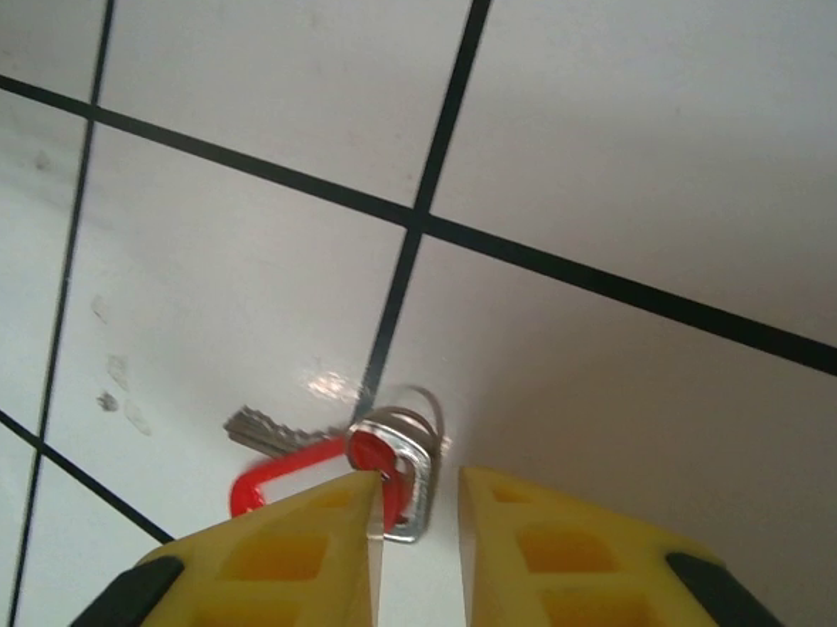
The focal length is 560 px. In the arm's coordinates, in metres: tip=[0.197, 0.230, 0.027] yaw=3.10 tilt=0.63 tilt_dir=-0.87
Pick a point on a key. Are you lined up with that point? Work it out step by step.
Key: pixel (411, 445)
Spot straight below the gripper: (457, 468)
Gap right in the image ≈ -0.009 m
Gap up in the image ≈ 0.004 m
Image right, in the arm's axes = (cos(yaw), sin(yaw)) = (cos(3.10), sin(3.10)) = (-0.999, 0.042)
Image up, in the arm's axes = (-sin(yaw), cos(yaw)) = (-0.042, -0.999)
Move = gap right · image right + gap up · image up = -0.009 · (-0.999, 0.042) + 0.004 · (-0.042, -0.999) = (0.009, -0.004) m
Goal = tip + move = (0.197, 0.230) + (0.009, -0.004) = (0.206, 0.226) m
Length of the move = √(0.009² + (-0.004)²) = 0.010 m
Lined up (within 0.02 m)? 0.010 < 0.02, so yes
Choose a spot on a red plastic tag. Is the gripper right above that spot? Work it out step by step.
Red plastic tag: pixel (267, 474)
Spot straight below the gripper: (457, 468)
Gap right in the image ≈ -0.046 m
Gap up in the image ≈ -0.007 m
Image right, in the arm's axes = (cos(yaw), sin(yaw)) = (cos(3.10), sin(3.10)) = (-0.999, 0.042)
Image up, in the arm's axes = (-sin(yaw), cos(yaw)) = (-0.042, -0.999)
Move = gap right · image right + gap up · image up = -0.046 · (-0.999, 0.042) + (-0.007) · (-0.042, -0.999) = (0.046, 0.005) m
Goal = tip + move = (0.197, 0.230) + (0.046, 0.005) = (0.243, 0.235) m
Length of the move = √(0.046² + 0.005²) = 0.046 m
Lined up (within 0.02 m)? 0.046 ≥ 0.02, so no
